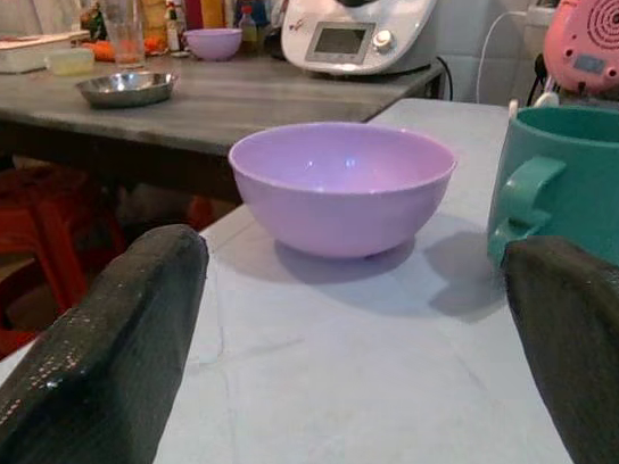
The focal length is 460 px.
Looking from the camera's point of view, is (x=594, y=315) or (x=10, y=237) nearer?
(x=594, y=315)

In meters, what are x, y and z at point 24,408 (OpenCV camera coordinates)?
(-0.033, 0.021, 0.053)

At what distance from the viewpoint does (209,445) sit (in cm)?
18.0

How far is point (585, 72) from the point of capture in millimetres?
582

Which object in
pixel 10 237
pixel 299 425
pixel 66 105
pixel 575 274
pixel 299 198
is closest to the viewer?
pixel 575 274

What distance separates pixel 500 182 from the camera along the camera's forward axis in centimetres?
25.3

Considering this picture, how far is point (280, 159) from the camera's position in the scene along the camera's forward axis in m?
0.334

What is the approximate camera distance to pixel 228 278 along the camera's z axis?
0.285 m

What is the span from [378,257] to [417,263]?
0.082ft

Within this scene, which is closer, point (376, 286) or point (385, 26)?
point (376, 286)

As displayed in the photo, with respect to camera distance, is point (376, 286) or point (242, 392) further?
point (376, 286)

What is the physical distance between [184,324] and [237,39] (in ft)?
3.624

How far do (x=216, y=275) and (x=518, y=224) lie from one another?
174mm

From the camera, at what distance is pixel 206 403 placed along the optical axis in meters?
0.198

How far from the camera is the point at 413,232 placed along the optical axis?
27.4 centimetres

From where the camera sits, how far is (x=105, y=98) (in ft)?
2.218

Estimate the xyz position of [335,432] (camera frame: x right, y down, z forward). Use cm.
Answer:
(1.0, 8.0, 18.5)

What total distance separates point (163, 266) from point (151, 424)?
25 mm

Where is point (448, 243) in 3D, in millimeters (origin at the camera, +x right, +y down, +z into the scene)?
(95, 8, 316)

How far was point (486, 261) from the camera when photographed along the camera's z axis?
0.297 metres

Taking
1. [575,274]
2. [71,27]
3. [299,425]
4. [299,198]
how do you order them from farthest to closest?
[71,27]
[299,198]
[299,425]
[575,274]

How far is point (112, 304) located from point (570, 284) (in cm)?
7.2

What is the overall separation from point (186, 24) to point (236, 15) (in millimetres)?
144
